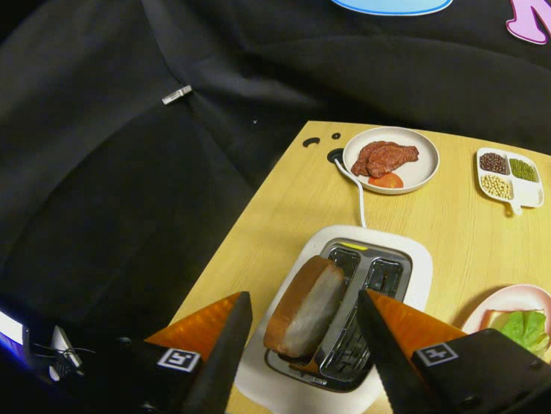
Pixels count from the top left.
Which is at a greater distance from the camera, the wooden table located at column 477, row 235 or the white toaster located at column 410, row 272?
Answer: wooden table
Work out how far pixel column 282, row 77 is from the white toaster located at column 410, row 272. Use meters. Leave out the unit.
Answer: 0.632
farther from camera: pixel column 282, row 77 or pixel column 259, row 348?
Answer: pixel column 282, row 77
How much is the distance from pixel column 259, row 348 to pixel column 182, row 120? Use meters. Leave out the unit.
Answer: 0.719
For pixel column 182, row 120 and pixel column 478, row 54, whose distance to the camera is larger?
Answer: pixel column 182, row 120
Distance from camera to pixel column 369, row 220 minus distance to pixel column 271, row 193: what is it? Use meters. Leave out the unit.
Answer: -0.130
